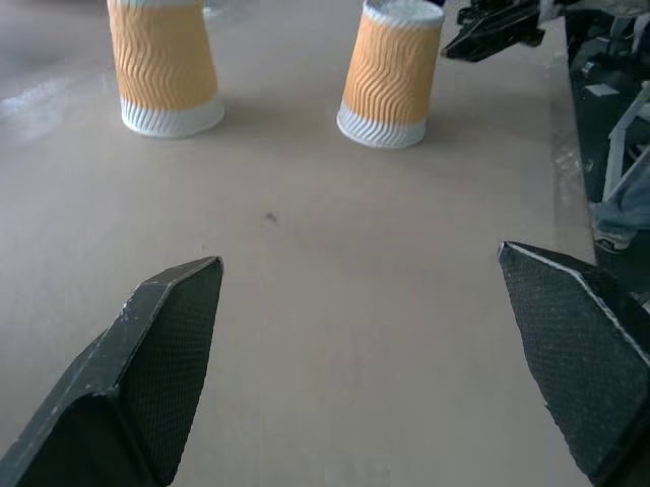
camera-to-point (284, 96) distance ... 34.1 cm
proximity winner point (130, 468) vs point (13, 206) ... Point (130, 468)
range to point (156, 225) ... 22.1 cm
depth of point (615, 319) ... 6.3 cm
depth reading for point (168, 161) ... 26.4 cm
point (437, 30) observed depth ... 25.3 cm
